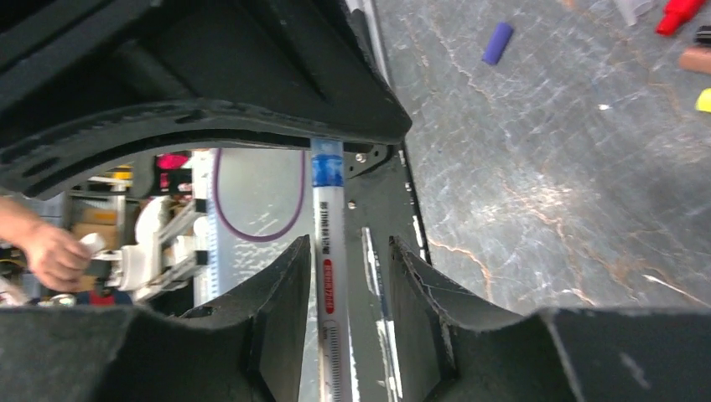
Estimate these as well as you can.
the dark blue cap at x=505, y=29 left or right of hand: right
lateral gap from the fingertips to the red cap at x=672, y=20 (cm; use signs: + is right): +18
the red cap at x=672, y=20 forward distance from tips along the approach axis (cm): 13
